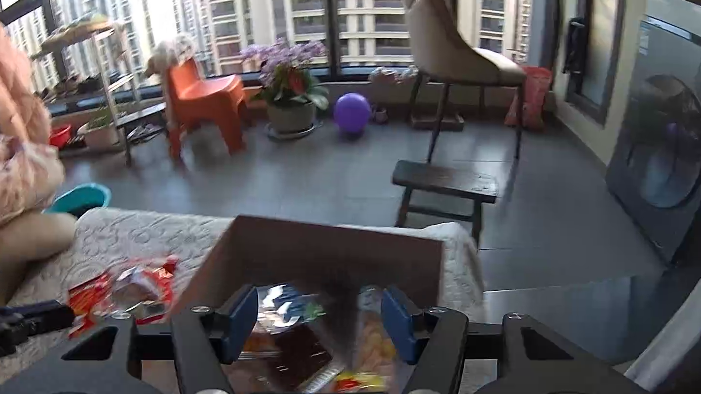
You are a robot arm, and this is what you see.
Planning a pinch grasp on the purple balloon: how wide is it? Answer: approximately 18.7cm
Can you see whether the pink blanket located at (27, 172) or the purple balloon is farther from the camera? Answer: the purple balloon
